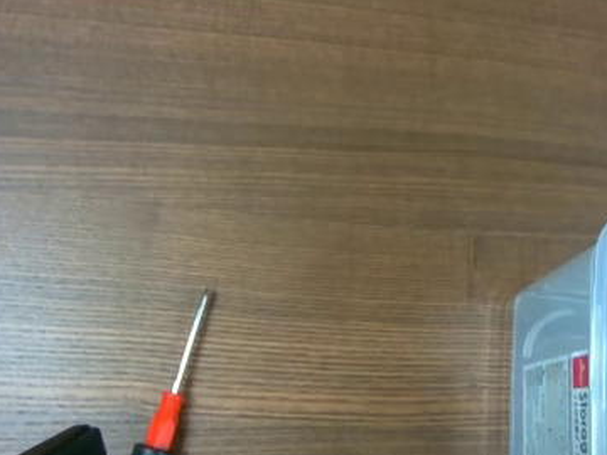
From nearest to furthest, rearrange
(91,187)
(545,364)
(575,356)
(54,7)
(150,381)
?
1. (575,356)
2. (545,364)
3. (150,381)
4. (91,187)
5. (54,7)

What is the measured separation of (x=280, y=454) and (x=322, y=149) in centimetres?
15.6

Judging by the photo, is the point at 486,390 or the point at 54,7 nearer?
the point at 486,390

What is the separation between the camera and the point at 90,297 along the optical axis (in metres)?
0.265

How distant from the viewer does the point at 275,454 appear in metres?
0.248

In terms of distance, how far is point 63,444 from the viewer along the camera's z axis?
86 mm

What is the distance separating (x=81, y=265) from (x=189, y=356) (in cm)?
6.6

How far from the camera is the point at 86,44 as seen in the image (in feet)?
1.010

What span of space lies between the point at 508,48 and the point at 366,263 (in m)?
0.170

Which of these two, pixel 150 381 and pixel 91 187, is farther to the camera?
pixel 91 187

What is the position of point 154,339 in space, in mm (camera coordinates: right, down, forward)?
(-68, 52, 260)

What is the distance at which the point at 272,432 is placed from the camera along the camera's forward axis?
0.823 feet

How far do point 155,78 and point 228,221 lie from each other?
89 millimetres

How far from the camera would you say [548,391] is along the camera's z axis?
220 millimetres

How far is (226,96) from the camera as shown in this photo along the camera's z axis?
30.5 centimetres

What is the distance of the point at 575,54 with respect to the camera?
0.337 metres

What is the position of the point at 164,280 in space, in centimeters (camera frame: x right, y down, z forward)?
(-6.5, 2.6, 27.0)

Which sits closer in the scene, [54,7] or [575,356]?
[575,356]

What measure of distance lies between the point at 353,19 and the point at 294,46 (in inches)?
1.63

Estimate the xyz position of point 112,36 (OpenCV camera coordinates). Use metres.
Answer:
(-0.100, -0.101, 0.311)

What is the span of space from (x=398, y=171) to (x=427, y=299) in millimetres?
73

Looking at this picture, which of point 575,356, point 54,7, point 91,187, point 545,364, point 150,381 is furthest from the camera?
point 54,7

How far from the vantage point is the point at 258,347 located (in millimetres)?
263
